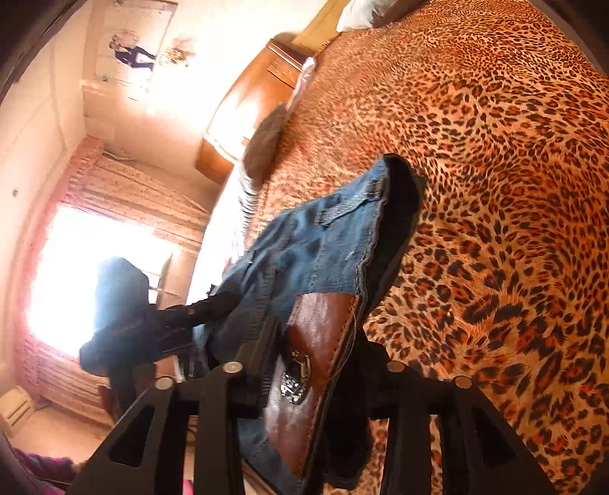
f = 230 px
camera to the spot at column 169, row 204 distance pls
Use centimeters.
260.7

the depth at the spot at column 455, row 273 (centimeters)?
18.7

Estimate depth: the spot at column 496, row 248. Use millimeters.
157

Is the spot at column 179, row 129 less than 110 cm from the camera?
No

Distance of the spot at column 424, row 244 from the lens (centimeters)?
22.7

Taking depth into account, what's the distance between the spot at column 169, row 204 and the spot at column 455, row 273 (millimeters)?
3192

